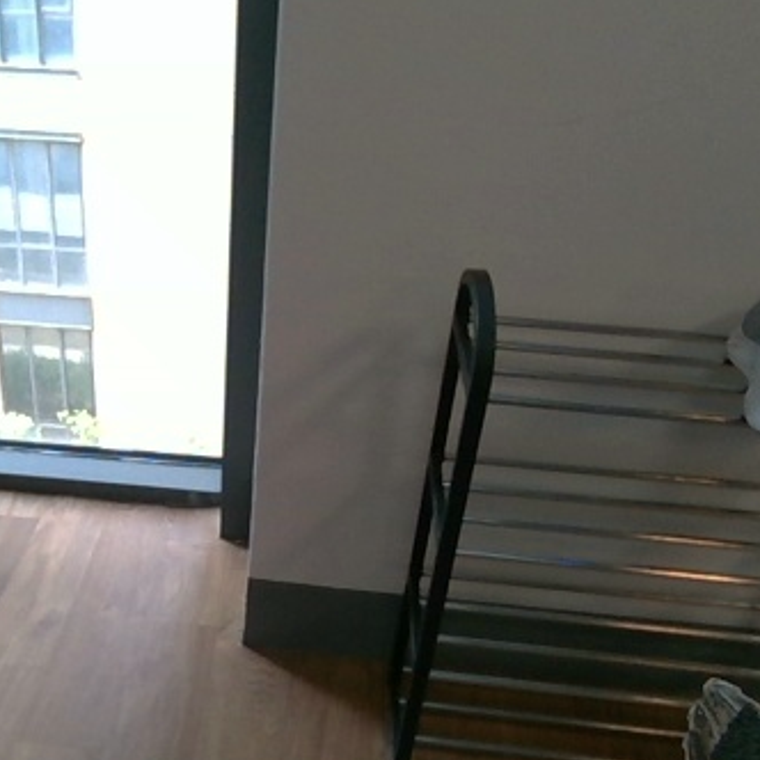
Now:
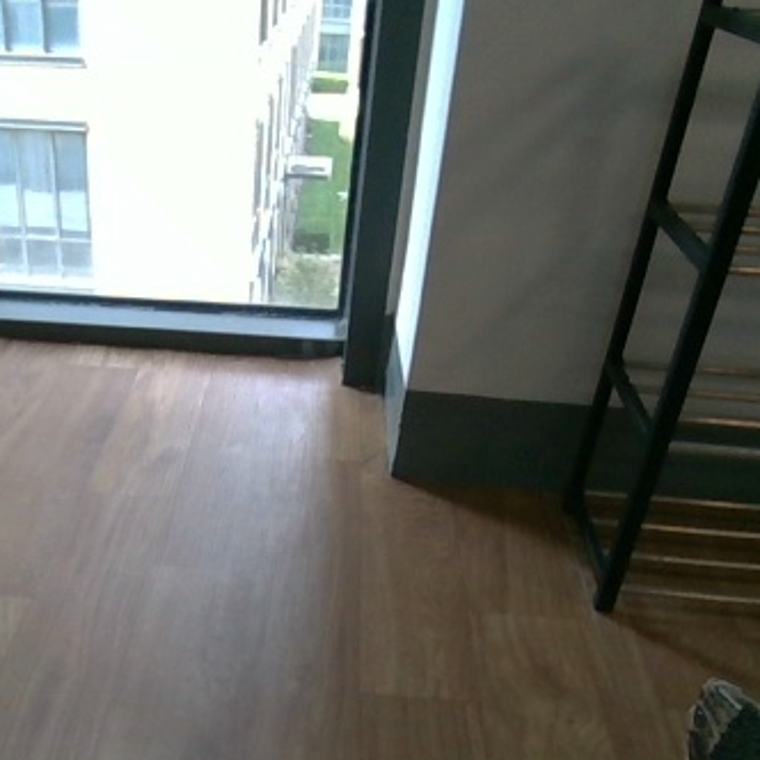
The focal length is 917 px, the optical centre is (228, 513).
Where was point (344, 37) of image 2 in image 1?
hidden
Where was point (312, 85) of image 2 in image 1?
hidden
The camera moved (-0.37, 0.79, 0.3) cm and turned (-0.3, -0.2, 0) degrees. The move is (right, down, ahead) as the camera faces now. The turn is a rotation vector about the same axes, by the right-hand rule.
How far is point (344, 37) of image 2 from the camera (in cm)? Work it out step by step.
In image 1: hidden, so can't triangulate
Estimated depth: about 130.4 cm
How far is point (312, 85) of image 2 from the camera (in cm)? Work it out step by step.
In image 1: hidden, so can't triangulate
Estimated depth: about 134.6 cm
